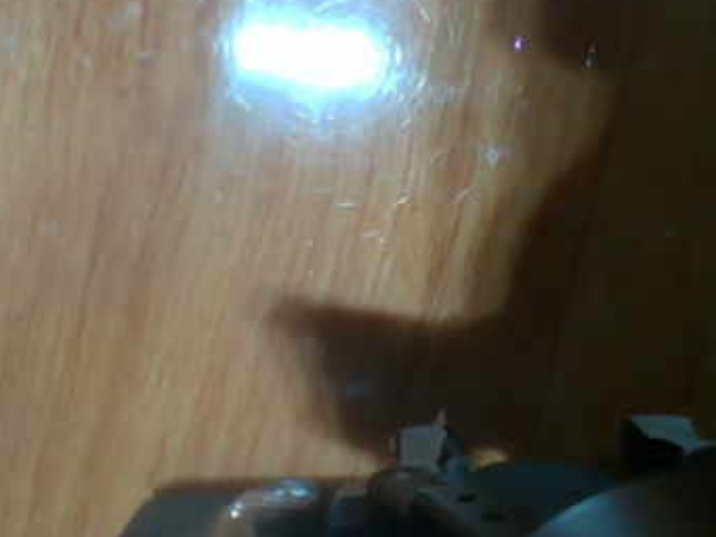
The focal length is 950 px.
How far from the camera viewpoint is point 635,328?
233 mm

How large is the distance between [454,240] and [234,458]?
0.263 ft

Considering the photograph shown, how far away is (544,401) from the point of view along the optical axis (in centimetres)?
23.8

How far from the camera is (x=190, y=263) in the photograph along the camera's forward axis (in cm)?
23.6

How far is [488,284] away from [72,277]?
103 mm

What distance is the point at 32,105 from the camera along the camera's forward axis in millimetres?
229

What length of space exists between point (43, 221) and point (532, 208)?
12.0 cm

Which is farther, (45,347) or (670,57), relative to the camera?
(45,347)

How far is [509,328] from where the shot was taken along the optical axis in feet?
0.770

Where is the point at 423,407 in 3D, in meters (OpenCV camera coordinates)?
(0.016, 0.035, 0.241)

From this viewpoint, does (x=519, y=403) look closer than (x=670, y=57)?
No

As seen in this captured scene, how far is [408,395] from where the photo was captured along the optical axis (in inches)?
9.46

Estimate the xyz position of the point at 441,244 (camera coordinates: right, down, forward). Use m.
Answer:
(0.020, -0.006, 0.231)

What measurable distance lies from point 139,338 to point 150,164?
44 mm

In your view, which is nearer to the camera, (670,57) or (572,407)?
(670,57)

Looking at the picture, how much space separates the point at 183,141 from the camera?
0.229 metres

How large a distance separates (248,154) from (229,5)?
0.035m

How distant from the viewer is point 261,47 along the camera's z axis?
0.222 meters

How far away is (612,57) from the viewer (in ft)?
0.716

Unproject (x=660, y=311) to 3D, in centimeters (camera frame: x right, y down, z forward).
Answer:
(7.4, 1.0, 23.2)

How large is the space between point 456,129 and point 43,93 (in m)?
0.099
